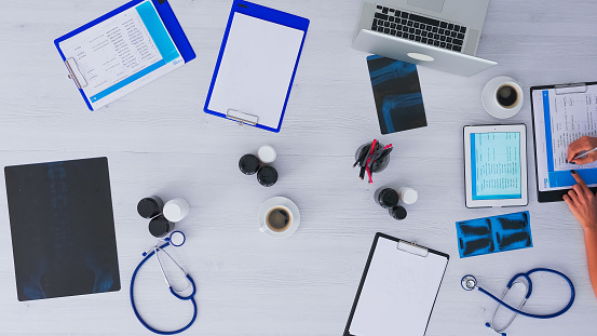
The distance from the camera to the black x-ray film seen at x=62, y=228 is 1.61 m.
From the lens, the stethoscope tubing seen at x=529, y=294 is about 1.65 m away.
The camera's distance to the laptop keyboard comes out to 1.59 m.
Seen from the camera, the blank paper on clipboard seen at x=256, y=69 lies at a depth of 1.62 m.
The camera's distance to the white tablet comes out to 1.65 m.
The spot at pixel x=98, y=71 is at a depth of 1.61 m.
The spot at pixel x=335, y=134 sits 1.64 m from the camera.
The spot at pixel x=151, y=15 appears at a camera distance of 1.62 m.
